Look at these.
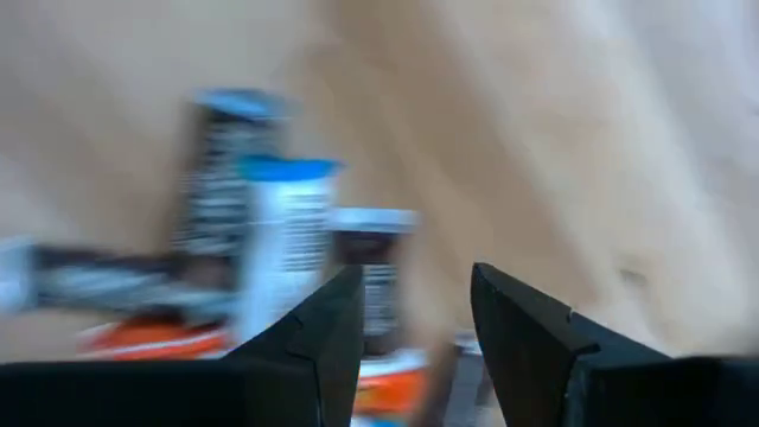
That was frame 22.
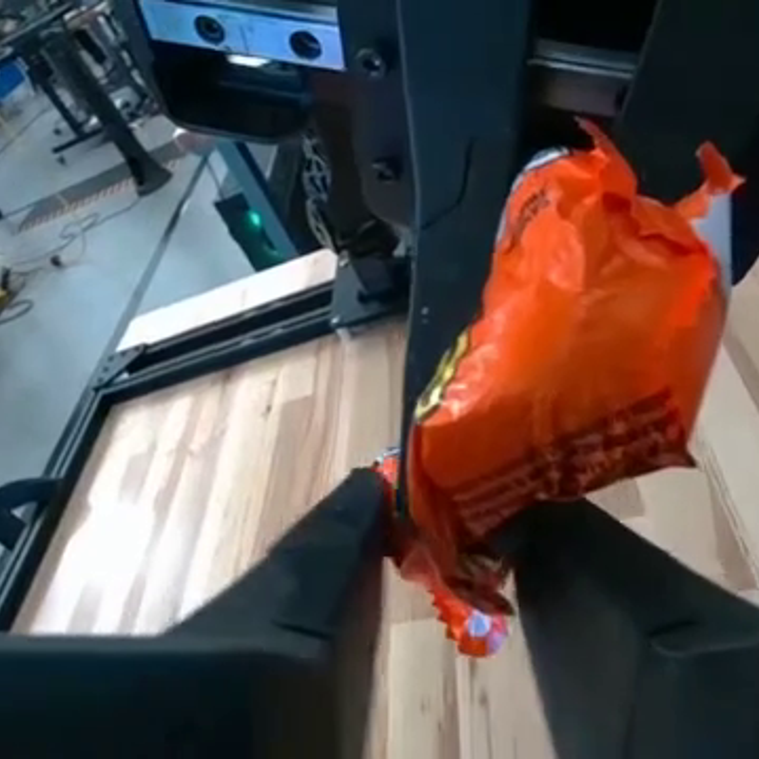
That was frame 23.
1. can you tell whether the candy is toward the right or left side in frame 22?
left
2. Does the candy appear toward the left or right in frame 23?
right
